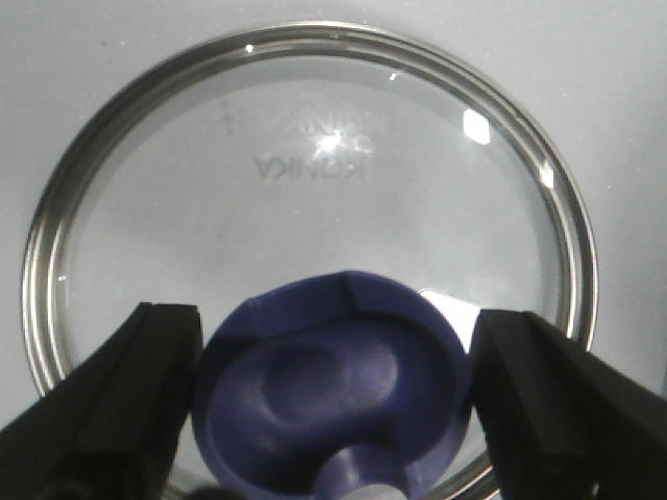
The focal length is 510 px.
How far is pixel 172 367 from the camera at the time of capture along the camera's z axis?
89 millimetres

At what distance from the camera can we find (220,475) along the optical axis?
0.11 meters

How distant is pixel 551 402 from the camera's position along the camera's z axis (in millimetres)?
82

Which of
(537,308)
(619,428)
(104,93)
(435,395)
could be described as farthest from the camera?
(537,308)

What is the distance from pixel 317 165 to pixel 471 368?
7.8 cm

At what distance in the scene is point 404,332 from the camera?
0.11 metres

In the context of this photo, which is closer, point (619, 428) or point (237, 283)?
point (619, 428)

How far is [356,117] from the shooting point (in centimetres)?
15.7

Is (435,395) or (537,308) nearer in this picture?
(435,395)

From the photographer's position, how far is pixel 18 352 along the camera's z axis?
0.17 meters

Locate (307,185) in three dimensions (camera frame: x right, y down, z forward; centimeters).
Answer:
(-0.8, -1.3, 16.0)

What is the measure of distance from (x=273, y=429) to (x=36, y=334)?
89mm

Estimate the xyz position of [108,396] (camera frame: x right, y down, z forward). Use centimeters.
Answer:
(-3.5, 2.7, 8.1)

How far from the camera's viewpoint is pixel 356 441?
0.12m

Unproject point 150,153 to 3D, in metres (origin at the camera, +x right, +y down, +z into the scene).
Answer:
(-0.056, -0.022, 0.155)

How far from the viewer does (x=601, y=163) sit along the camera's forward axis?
0.17 m

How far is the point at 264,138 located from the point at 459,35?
66 mm

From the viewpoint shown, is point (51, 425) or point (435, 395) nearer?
point (51, 425)

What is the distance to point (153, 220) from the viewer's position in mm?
159

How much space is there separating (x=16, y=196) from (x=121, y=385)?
0.10m

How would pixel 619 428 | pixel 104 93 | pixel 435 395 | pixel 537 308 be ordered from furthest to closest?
pixel 537 308, pixel 104 93, pixel 435 395, pixel 619 428

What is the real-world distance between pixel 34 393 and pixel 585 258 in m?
0.18
